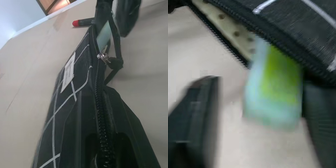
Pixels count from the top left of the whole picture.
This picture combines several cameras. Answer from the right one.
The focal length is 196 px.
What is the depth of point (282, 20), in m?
0.086
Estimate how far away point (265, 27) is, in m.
0.085
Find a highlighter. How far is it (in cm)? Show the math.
Pixel: (274, 86)
Endpoints: (247, 78), (302, 90)
Size in the image = √((302 - 247)² + (90 - 78)²) = 56 px
Physical size ≈ 2.5 cm
Distance = focal length · physical size / size in the image = 196 · 2.5 / 56 = 8.8 cm
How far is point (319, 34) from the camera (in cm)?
8.5
